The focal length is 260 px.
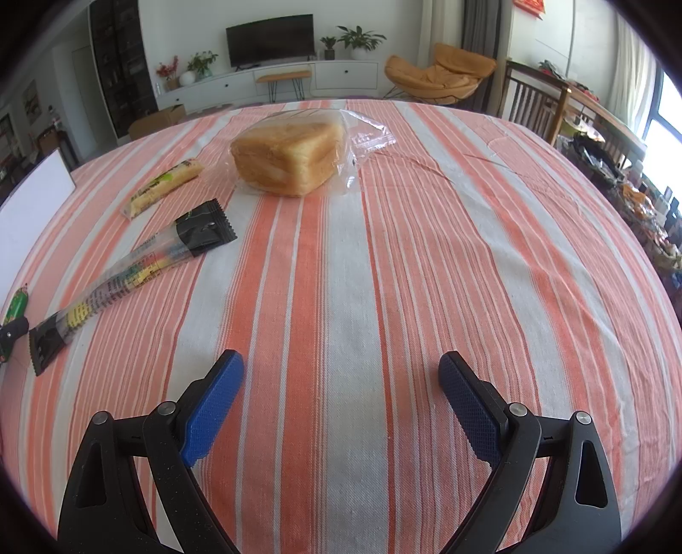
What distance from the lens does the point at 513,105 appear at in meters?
1.31

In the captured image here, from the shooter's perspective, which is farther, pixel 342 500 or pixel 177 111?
pixel 177 111

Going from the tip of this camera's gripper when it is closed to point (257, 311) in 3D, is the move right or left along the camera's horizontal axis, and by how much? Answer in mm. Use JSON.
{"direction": "left", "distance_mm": 43}

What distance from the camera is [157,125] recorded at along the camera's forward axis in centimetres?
182.3

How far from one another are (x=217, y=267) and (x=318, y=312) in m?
0.07

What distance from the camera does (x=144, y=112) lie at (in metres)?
1.92

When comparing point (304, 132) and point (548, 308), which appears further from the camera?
point (304, 132)

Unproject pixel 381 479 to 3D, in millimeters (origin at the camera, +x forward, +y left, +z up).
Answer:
(83, -18, -79)

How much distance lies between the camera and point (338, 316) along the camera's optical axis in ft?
0.43

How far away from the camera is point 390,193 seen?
0.19 meters

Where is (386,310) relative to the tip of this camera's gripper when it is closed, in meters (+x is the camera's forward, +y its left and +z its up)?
(0.003, -0.024, 0.022)

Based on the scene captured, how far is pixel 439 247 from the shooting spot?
15.8 cm

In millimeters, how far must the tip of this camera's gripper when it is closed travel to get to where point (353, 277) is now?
43

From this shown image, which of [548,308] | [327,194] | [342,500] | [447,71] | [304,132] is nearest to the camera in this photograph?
[342,500]

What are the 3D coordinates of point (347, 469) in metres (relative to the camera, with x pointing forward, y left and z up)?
(0.086, -0.004, -0.075)

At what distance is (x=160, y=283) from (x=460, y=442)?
0.19 m

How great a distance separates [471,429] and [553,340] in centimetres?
9.3

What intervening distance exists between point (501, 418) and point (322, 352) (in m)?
0.08

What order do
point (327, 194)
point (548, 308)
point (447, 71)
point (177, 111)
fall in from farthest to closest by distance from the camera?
point (177, 111) → point (447, 71) → point (327, 194) → point (548, 308)

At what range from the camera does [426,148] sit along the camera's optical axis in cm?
24.9

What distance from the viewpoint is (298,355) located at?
11.8 cm

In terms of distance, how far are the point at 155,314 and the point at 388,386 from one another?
0.14m

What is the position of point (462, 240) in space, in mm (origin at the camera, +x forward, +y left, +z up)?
(162, -84, 28)

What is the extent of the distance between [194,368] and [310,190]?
145 mm

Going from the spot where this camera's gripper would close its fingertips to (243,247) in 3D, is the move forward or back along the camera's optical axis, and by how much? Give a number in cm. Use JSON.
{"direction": "forward", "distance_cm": 3.3}

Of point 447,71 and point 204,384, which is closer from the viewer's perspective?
point 204,384

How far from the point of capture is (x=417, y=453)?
0.09 m
